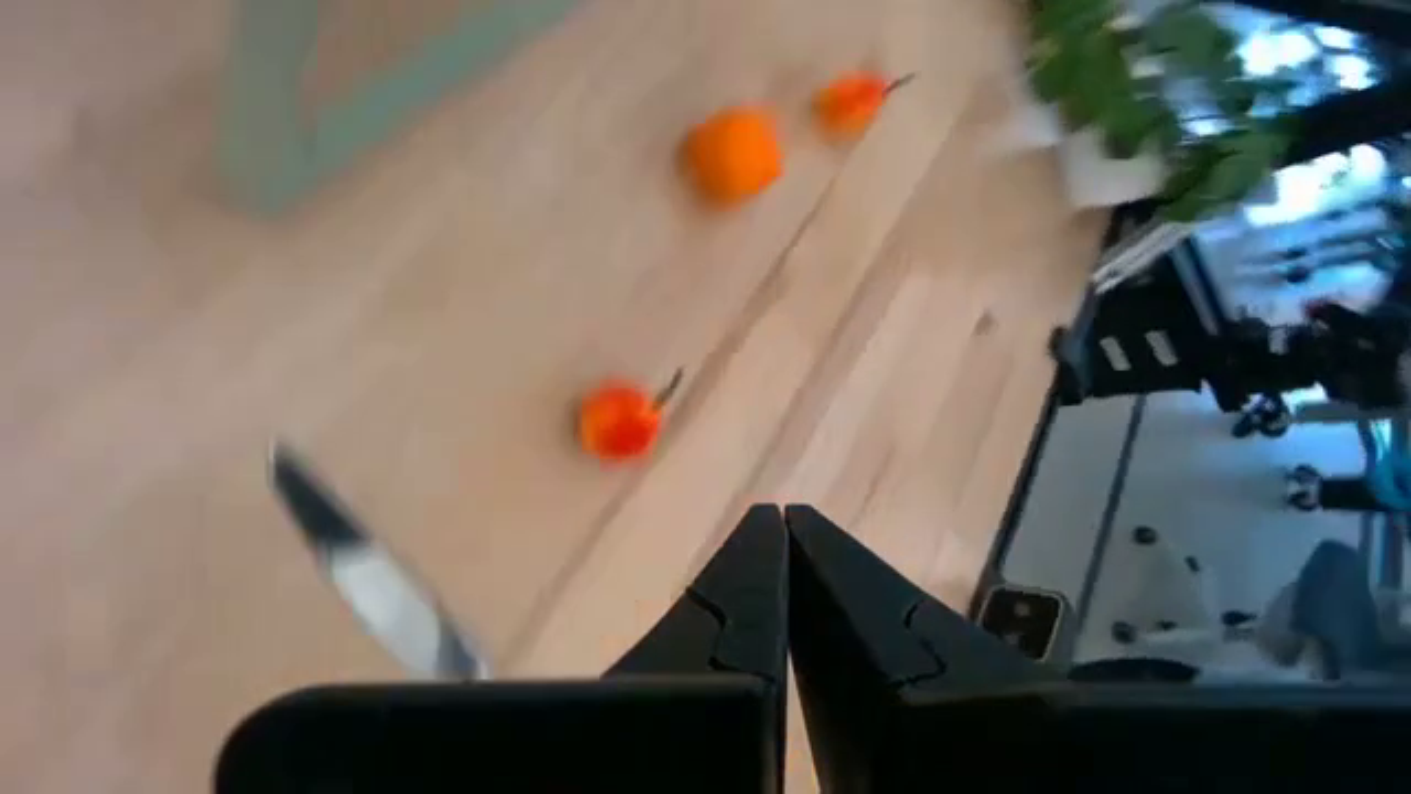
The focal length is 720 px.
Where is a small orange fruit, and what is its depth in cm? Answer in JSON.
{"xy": [733, 153], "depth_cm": 29.9}
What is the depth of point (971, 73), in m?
0.472
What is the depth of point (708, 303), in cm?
31.3
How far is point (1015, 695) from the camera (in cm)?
4.0
